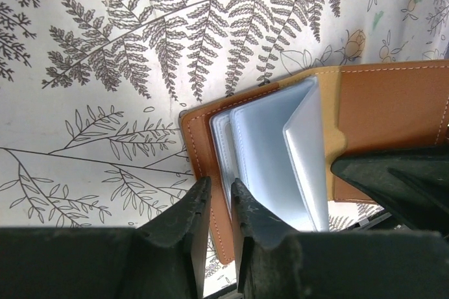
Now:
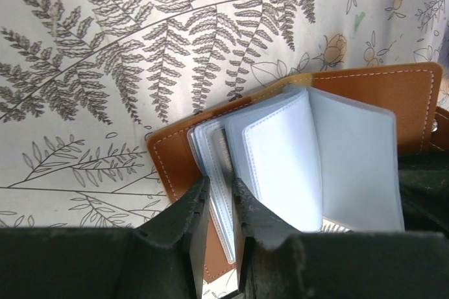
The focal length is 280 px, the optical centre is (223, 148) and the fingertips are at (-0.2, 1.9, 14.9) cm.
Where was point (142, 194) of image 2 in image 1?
[171, 172]
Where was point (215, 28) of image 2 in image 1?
[252, 13]
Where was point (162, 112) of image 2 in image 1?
[197, 91]
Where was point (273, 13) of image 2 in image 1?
[304, 4]
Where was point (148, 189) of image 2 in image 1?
[177, 166]
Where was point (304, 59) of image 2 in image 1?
[327, 52]
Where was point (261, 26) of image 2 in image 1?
[292, 16]
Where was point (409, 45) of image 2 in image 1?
[418, 47]
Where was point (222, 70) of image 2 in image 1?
[255, 54]
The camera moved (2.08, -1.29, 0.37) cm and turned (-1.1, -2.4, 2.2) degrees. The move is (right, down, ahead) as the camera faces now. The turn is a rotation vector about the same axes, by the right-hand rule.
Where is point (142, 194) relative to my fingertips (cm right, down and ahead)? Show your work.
Match in image 1: (171, 172)
Lens distortion: small
With the camera's turn undone = (171, 172) rotated by (1.1, 2.4, -2.2) degrees = (184, 168)
Shift in x = 184 - 142 = 42 px
Pixels from centre = 184 - 223 = -39 px
Depth = (focal length · move right - pixels from centre · move ahead) / shift = (280 · 2.08 - (-39) · 0.37) / 42 = (582.4 - (-14.43)) / 42 = 596.83 / 42 = 14.2 cm
Right of the camera = (x - centre x) · depth / focal length = (142 - 223) · 14.2 / 280 = -4.1 cm
Down from the camera = (y - centre y) · depth / focal length = (194 - 148) · 14.2 / 280 = 2.3 cm
Offset = (right, down, depth) - fingertips = (-4.1, 2.3, 14.2) - (-0.2, 1.9, 14.9) = (-3.9, 0.4, -0.7) cm
Between the fingers? maybe
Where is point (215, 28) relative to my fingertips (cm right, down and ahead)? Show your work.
Match in image 1: (252, 13)
Lens distortion: small
With the camera's turn undone = (252, 13) rotated by (1.1, 2.4, -2.2) degrees = (259, 4)
Shift in x = 259 - 215 = 44 px
Pixels from centre = 259 - 223 = 36 px
Depth = (focal length · move right - pixels from centre · move ahead) / shift = (280 · 2.08 - 36 · 0.37) / 44 = (582.4 - 13.32) / 44 = 569.08 / 44 = 12.9 cm
Right of the camera = (x - centre x) · depth / focal length = (215 - 223) · 12.9 / 280 = -0.4 cm
Down from the camera = (y - centre y) · depth / focal length = (28 - 148) · 12.9 / 280 = -5.5 cm
Offset = (right, down, depth) - fingertips = (-0.4, -5.5, 12.9) - (-0.2, 1.9, 14.9) = (-0.2, -7.4, -2.0) cm
Between the fingers? no
